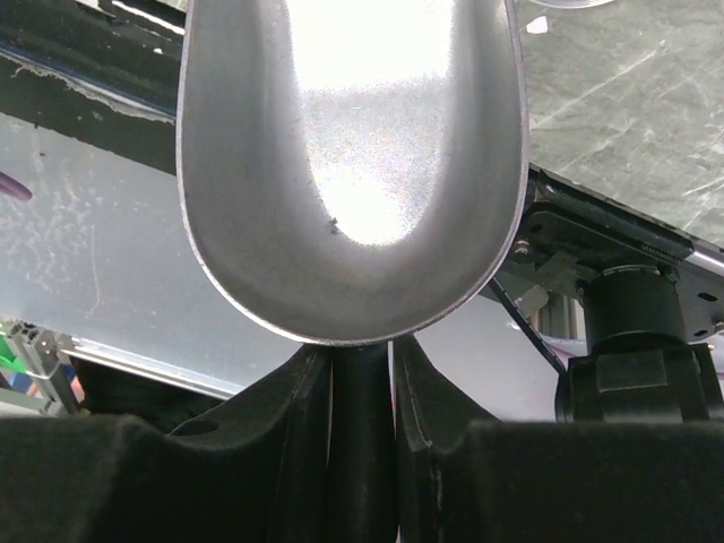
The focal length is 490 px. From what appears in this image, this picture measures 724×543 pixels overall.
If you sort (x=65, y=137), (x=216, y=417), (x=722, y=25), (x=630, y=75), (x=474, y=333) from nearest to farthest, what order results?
1. (x=216, y=417)
2. (x=722, y=25)
3. (x=630, y=75)
4. (x=65, y=137)
5. (x=474, y=333)

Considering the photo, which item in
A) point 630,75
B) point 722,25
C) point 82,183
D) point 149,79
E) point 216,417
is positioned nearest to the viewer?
point 216,417

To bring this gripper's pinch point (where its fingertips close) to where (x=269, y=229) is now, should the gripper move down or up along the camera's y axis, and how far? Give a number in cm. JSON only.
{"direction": "up", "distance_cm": 2.9}

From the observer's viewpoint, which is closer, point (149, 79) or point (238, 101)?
point (238, 101)

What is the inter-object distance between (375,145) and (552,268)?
0.267 m

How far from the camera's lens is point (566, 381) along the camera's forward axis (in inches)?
11.78

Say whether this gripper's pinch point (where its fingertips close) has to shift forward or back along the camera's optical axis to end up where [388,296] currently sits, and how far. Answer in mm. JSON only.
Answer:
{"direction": "back", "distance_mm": 18}

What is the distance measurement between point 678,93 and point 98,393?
3.402 ft

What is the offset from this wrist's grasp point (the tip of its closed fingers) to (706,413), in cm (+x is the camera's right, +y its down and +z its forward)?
(17.1, 5.3, 8.7)

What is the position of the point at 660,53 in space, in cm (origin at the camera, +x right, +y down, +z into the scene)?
(14.5, -10.6, 23.0)

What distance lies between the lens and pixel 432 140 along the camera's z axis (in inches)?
5.26

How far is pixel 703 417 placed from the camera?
235 mm

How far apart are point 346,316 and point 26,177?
1.274ft

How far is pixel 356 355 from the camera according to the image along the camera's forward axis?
0.118m

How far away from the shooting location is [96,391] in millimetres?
966

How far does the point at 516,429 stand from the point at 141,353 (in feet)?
2.273

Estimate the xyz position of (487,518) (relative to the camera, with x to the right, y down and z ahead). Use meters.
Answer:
(0.008, 0.015, 0.029)

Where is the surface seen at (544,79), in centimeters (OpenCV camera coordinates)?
(9.6, -10.1, 25.2)

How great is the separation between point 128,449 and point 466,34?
4.79 inches

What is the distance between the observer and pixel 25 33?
0.293 meters

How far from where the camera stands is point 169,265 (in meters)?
0.465

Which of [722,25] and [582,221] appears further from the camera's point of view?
[582,221]

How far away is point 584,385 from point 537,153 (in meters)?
0.139

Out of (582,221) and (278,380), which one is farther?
(582,221)

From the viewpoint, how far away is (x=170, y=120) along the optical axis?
31.9cm

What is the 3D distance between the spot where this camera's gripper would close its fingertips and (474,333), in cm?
32.9

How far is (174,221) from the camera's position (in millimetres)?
408
